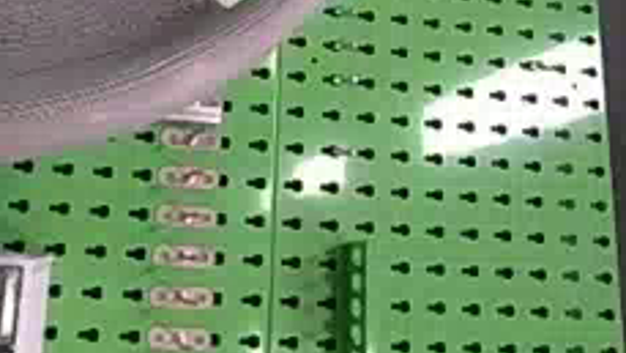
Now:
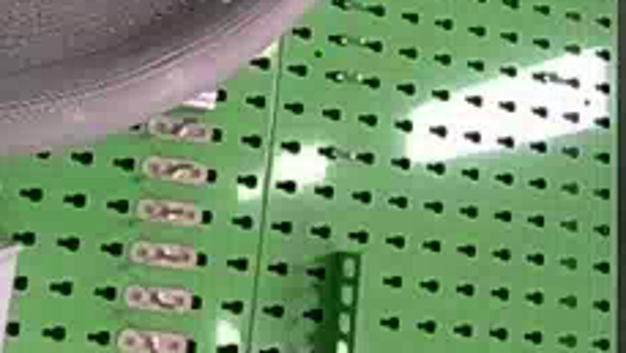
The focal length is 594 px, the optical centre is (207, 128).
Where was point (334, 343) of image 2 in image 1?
[349, 328]
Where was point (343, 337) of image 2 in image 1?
[356, 322]
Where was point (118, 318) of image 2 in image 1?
[147, 318]
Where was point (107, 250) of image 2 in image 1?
[132, 255]
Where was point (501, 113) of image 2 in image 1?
[492, 103]
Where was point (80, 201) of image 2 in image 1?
[104, 211]
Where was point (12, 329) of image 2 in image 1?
[50, 333]
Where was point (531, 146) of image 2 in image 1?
[524, 131]
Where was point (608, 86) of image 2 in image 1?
[594, 69]
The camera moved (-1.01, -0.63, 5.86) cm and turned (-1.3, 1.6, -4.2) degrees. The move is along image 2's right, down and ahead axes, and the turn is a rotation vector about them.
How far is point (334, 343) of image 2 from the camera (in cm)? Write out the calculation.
In image 1: (349, 328)
Lens distortion: small
With the camera's turn undone = (349, 328) rotated by (1.3, -1.6, 4.2) degrees = (316, 321)
Parallax in y = 321 − 343 = -22 px
Pixels from centre = 321 − 128 = 193 px
Depth = (focal length × move down − pixels from centre × move ahead) ÷ parallax = (594 × (-0.63) − 193 × 5.86) ÷ (-22) = (-374.22 − 1130.98) ÷ (-22) = -1505.2 ÷ (-22) = 68.4 cm
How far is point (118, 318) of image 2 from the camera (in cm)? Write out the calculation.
In image 1: (147, 318)
Lens distortion: small
With the camera's turn undone = (147, 318) rotated by (1.3, -1.6, 4.2) degrees = (117, 298)
Parallax in y = 298 − 318 = -20 px
Pixels from centre = 298 − 128 = 170 px
Depth = (focal length × move down − pixels from centre × move ahead) ÷ parallax = (594 × (-0.63) − 170 × 5.86) ÷ (-20) = (-374.22 − 996.2) ÷ (-20) = -1370.42 ÷ (-20) = 68.5 cm
